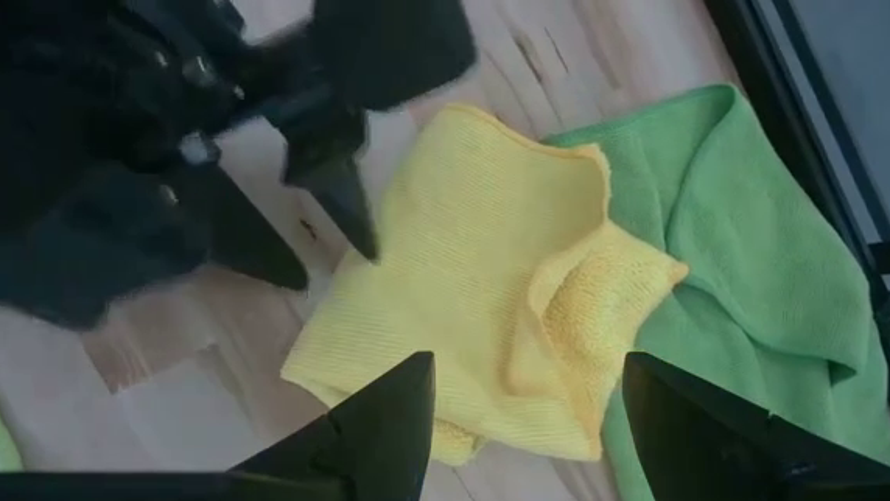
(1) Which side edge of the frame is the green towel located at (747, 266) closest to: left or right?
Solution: right
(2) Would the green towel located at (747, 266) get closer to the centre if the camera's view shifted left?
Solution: no
